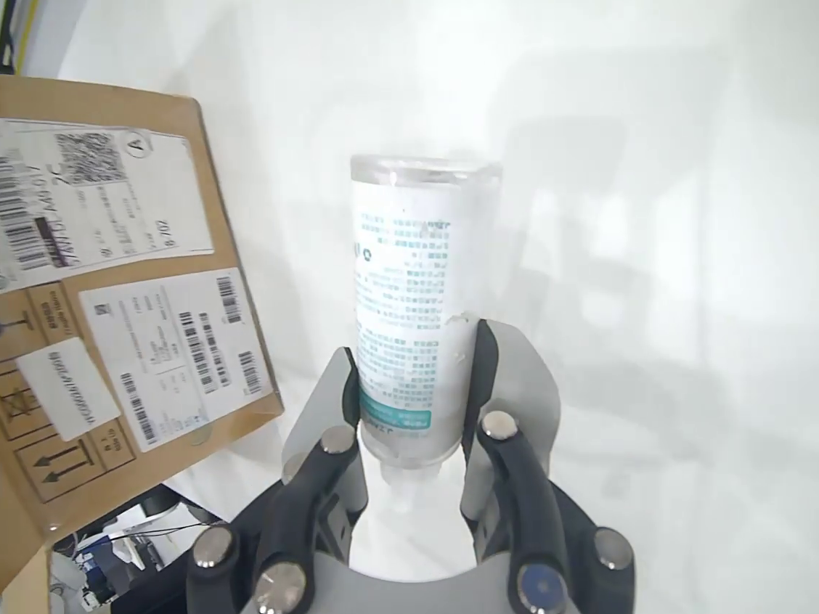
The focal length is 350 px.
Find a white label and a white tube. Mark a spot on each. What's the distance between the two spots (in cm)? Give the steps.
White label: at (178, 343), depth ≈ 23.9 cm
White tube: at (423, 215), depth ≈ 7.9 cm
Gap in the image plane ≈ 17.2 cm
Depth gap = 23.9 - 7.9 = 16.0 cm
Distance = √(gap in the image plane² + depth gap²) = √(17.2² + 16.0²) = 23.5 cm
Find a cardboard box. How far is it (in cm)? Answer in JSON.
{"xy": [39, 487], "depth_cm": 18.2}
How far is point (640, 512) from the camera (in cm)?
15.7
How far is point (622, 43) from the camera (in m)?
0.109
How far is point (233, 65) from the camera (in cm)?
20.6
